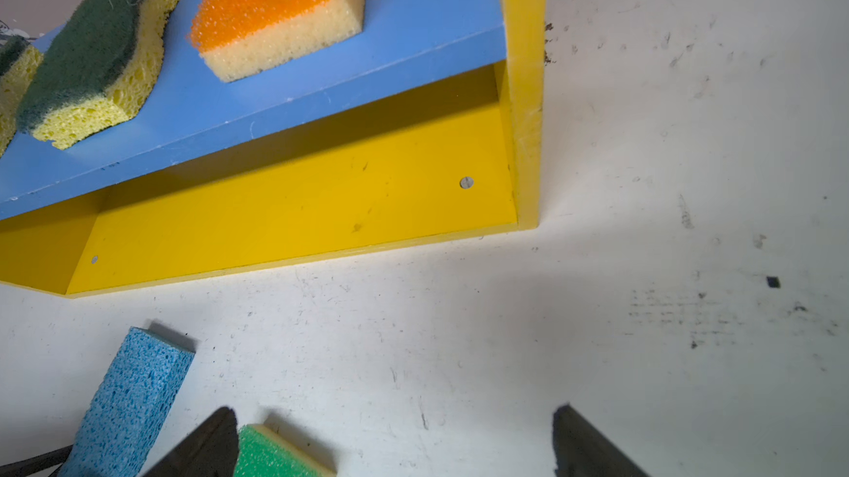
A person facing the same way as the camera: which side of the orange rectangular foam sponge located at x=281, y=5 is the grainy green sponge located at x=103, y=59 on for them, left or right?
Options: left | right

left

If the arm swaps the places of the orange rectangular foam sponge located at x=281, y=5 and the light blue foam sponge located at x=132, y=401, which way does the light blue foam sponge located at x=132, y=401 travel in the image, right or left?
Options: left | right

right

Suppose the photo is turned upside down. Does the grainy green sponge located at x=103, y=59 end up nearer the bottom than the light blue foam sponge located at x=132, y=401?
Options: yes | no

yes

Suppose another picture is butted against this photo's left edge. Is the grainy green sponge located at x=103, y=59 nearer that shared border than the opposite edge?
Options: yes | no

yes

Turn the image upside down: which of the light blue foam sponge located at x=132, y=401 or the grainy green sponge located at x=103, y=59 would now appear higher?
Options: the light blue foam sponge | the grainy green sponge

the light blue foam sponge

